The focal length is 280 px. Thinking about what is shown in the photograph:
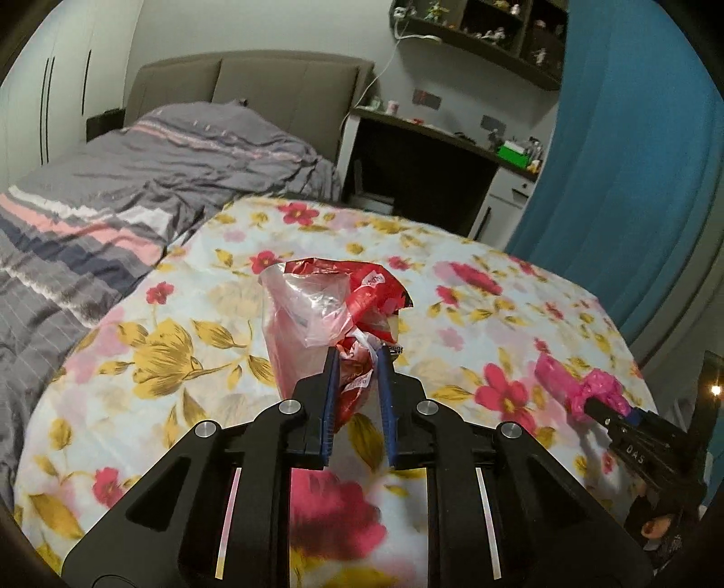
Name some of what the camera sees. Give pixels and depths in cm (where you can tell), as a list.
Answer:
- floral tablecloth [475,290]: 35.2 cm
- crumpled red-and-clear plastic wrapper [333,312]

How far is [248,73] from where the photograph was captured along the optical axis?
114.5cm

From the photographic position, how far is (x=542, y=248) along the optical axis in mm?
962

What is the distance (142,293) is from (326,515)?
0.791 feet

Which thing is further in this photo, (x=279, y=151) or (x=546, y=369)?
(x=279, y=151)

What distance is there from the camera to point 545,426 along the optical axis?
0.194 meters

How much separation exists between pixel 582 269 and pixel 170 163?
5.096 feet

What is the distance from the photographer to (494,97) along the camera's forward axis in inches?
50.30

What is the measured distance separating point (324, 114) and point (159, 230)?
1118mm

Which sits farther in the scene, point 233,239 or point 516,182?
point 516,182

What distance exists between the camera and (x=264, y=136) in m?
1.151

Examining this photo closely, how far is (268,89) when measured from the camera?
1176 millimetres

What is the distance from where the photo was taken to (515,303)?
35.3 cm

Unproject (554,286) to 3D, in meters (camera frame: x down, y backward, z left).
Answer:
(-0.003, -0.447, -0.388)

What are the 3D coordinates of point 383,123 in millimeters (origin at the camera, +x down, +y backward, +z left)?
(-783, -1142, -116)

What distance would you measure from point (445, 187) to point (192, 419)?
1.408 metres

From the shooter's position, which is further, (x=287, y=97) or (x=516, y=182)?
(x=287, y=97)

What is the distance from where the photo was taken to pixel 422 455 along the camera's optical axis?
62 mm
